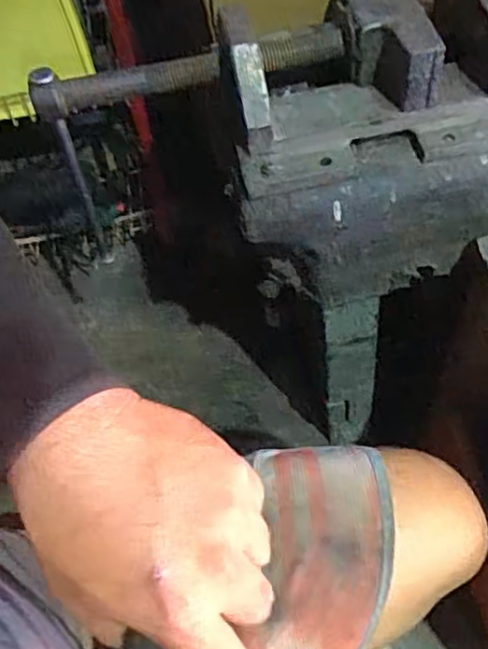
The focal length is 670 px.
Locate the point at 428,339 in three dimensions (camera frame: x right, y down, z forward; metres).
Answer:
(0.212, 0.017, 0.760)

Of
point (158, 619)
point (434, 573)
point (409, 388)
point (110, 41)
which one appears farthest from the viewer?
point (110, 41)

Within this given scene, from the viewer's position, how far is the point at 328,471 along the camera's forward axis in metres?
0.512

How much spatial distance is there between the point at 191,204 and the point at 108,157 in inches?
6.83

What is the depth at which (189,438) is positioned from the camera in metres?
0.317

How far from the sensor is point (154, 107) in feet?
3.641

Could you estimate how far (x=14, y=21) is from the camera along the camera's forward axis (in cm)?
85.7

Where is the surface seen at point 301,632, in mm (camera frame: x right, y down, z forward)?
(41, 221, 475)

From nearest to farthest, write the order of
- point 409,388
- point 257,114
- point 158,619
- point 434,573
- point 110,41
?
point 158,619, point 434,573, point 257,114, point 409,388, point 110,41

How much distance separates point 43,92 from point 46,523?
39.7 cm

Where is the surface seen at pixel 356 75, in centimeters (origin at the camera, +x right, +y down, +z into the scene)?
(10.1, -22.3, 59.8)

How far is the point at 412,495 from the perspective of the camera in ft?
1.620

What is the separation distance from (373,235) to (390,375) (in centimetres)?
25.7

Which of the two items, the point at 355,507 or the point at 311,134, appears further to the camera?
the point at 311,134

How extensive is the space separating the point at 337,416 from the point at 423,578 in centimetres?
43.7

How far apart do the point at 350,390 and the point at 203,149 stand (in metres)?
0.536

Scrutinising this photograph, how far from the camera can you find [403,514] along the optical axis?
1.580ft

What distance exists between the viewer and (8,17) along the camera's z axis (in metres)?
0.853

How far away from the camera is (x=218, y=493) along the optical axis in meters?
0.304

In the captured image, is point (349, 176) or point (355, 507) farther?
point (349, 176)

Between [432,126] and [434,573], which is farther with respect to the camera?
[432,126]

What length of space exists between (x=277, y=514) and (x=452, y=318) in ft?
1.145

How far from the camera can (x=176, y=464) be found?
0.303 m
